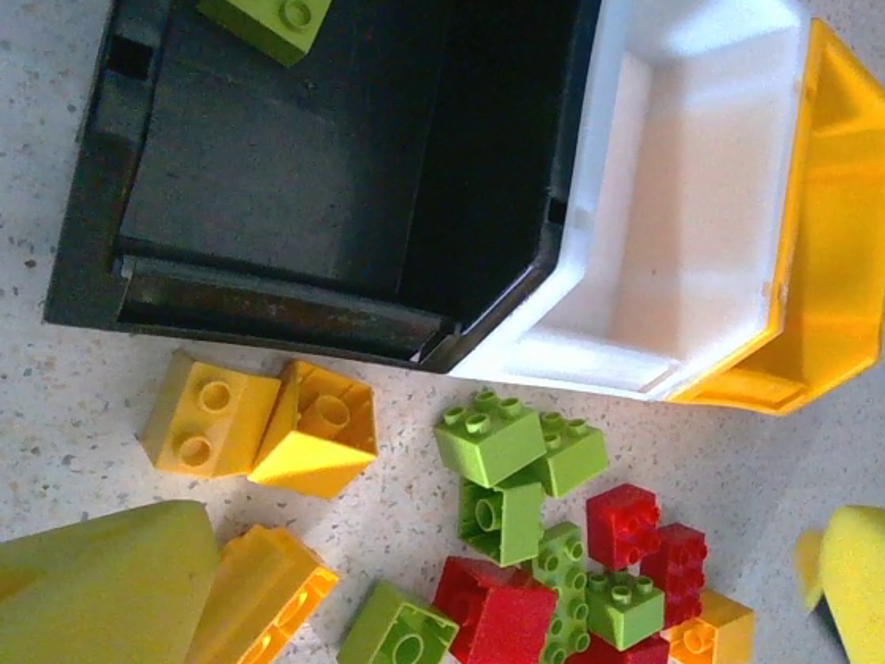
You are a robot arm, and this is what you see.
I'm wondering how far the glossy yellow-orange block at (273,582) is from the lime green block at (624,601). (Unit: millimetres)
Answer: About 176 mm
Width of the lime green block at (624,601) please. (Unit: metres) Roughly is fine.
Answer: About 0.04 m
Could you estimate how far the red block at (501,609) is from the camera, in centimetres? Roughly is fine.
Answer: About 24 cm
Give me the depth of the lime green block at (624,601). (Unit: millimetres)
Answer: About 294 mm
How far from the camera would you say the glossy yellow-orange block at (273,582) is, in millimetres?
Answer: About 186 mm
